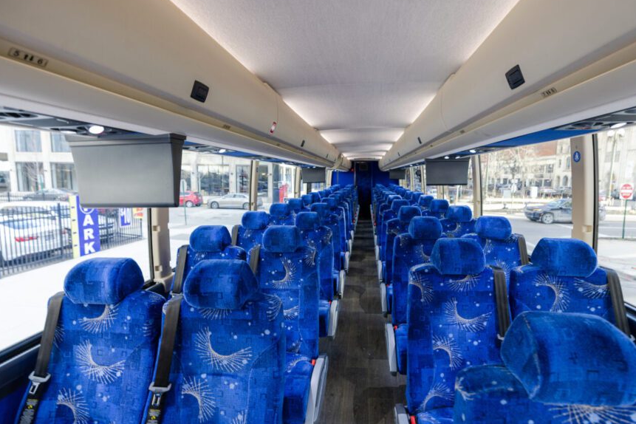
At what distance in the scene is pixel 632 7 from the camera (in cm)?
98

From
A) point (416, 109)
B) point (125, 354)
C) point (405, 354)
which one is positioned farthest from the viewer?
point (416, 109)

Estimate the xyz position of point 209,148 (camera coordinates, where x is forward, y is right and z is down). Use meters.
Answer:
(4.01, -1.27, -0.74)

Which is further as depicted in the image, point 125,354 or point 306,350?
point 306,350

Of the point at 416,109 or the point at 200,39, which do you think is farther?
the point at 416,109

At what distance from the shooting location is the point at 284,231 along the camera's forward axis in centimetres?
310

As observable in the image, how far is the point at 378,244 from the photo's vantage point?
24.2 feet

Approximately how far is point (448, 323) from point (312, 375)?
1.00 m

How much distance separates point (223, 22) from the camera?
2058 mm

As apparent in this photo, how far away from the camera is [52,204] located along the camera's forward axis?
10.0ft

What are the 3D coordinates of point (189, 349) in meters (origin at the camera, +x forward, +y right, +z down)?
(1.68, -0.64, 0.69)

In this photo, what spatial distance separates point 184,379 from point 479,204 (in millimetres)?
7409

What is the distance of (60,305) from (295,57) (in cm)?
222

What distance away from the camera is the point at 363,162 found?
1981 centimetres

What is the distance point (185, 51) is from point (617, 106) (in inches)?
87.0

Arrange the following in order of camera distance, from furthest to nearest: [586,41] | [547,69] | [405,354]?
[405,354]
[547,69]
[586,41]

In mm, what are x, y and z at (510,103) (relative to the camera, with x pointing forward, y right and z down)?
(1984, 1193, -669)

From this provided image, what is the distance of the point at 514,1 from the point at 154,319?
2575 mm

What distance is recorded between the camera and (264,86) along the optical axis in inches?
126

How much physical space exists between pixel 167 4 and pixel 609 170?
14.3 ft

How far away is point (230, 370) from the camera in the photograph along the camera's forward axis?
1.62 m

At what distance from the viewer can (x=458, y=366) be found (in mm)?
2024

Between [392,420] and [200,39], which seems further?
[392,420]
